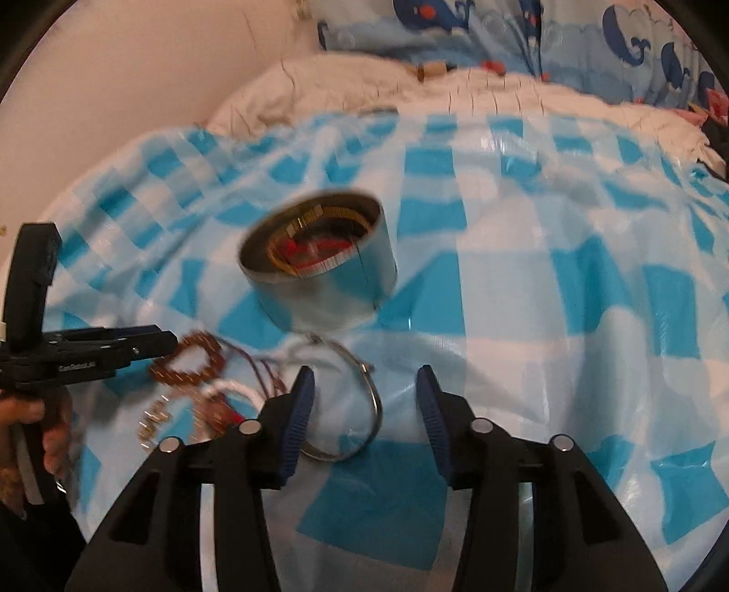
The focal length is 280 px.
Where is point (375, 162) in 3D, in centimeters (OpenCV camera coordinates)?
(1.1, -16.8, 29.9)

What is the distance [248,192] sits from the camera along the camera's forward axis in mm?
299

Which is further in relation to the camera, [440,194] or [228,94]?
[228,94]

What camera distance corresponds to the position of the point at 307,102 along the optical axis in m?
0.649

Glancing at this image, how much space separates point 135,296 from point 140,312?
0.030 meters

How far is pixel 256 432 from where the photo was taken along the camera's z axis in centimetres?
7.3

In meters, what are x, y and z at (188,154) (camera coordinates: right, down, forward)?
(-0.324, -0.276, 0.380)

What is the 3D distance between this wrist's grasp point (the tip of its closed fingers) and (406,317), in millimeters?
38

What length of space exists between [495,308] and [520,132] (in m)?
0.318

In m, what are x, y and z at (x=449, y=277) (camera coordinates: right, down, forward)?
(0.045, -0.015, 0.146)

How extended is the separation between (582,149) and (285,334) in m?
0.430

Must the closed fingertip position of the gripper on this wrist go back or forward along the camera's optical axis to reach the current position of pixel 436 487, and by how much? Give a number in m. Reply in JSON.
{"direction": "back", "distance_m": 0.037}

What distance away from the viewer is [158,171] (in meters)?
0.341

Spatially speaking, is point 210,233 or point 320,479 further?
point 210,233

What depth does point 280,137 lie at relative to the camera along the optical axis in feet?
1.638

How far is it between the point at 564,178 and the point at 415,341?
21.2 cm

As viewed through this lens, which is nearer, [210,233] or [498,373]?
[498,373]

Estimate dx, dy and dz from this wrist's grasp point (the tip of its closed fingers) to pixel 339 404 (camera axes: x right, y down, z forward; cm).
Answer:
(-1.5, 1.3, 0.6)

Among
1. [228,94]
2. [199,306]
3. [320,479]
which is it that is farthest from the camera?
[228,94]

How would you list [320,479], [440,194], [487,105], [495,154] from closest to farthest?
[320,479]
[440,194]
[495,154]
[487,105]

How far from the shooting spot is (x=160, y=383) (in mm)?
166

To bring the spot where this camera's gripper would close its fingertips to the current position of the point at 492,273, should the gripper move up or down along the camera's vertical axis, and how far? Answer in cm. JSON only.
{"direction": "up", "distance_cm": 5.4}

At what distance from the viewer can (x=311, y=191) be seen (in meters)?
0.298

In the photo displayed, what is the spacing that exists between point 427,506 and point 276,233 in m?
0.195

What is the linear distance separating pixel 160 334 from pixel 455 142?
14.15 inches

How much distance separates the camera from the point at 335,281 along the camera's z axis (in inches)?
5.69

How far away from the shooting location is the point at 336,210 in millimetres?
204
